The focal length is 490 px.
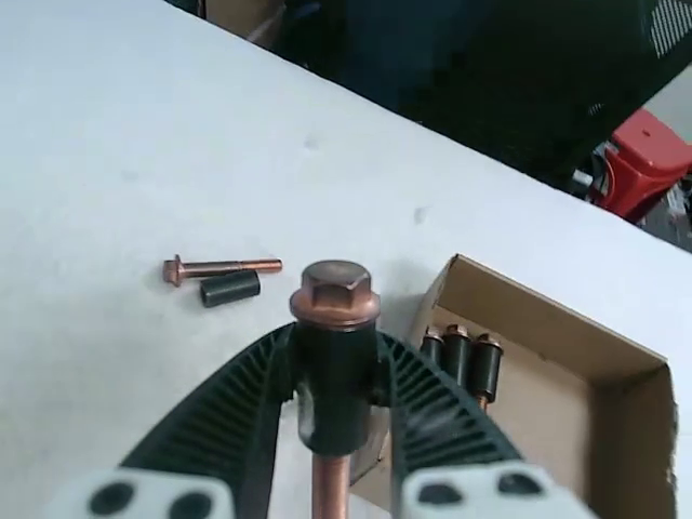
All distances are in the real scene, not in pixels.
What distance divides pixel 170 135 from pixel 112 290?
0.150 m

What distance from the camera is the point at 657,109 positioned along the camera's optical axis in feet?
4.894

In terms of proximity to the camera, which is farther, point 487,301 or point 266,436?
point 487,301

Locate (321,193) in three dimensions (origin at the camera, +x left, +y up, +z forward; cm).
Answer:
(2.8, 5.3, 38.7)

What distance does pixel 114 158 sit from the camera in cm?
34.9

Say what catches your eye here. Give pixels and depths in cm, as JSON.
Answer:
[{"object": "assembled bolt-in-sleeve", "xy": [333, 358], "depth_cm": 10.9}]

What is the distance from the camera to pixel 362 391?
11.6 cm

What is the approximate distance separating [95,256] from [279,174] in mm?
149

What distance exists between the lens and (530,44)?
55.0 centimetres

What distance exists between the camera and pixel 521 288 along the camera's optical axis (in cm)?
30.9

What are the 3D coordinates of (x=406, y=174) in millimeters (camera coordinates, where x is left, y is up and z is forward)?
(-43, 76, 434)

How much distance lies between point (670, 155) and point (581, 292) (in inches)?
43.35

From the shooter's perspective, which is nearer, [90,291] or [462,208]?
[90,291]

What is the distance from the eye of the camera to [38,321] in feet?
0.850

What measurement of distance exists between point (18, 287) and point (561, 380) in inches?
13.29

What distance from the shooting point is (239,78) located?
45.6 centimetres

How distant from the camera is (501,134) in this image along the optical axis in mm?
688

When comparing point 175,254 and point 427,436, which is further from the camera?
point 175,254
